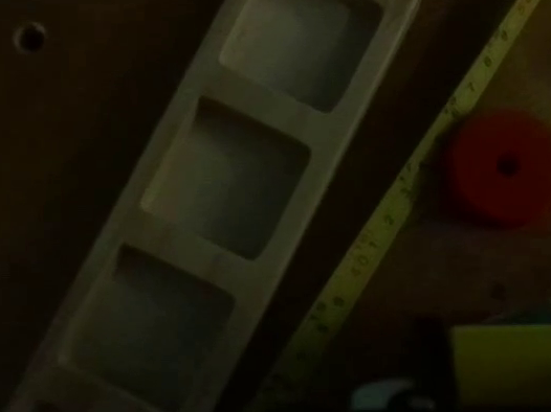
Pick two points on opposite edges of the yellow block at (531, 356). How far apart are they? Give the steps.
Physical size ~ 1.6 cm
Edge pixels: (531, 325), (531, 406)
Apparent size = 406 - 325 = 81 px
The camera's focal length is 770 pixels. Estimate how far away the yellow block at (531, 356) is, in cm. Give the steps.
Depth = focal length * physical size / apparent size = 770 * 1.6 / 81 = 15.2 cm
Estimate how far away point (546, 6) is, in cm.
25.5
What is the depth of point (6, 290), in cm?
23.9
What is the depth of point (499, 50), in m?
0.247
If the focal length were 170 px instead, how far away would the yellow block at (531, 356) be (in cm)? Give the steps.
Depth = focal length * physical size / apparent size = 170 * 1.6 / 81 = 3.4 cm
